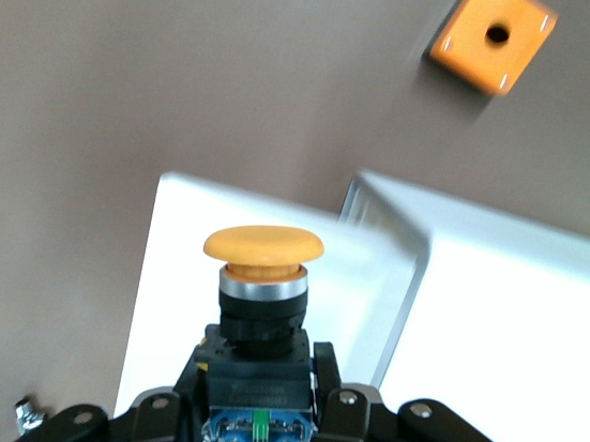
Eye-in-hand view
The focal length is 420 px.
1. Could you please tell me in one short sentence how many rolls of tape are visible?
There are no rolls of tape visible.
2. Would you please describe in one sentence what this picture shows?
A yellow-orange mushroom-capped push button with a black body sits between the black fingers of a gripper, with bright white box-like shapes behind it and an orange block with a dark round hole on a grey-brown surface at the upper right.
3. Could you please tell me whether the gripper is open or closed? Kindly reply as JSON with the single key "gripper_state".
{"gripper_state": "closed"}
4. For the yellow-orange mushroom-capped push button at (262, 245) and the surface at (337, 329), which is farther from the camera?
The surface at (337, 329) is deeper.
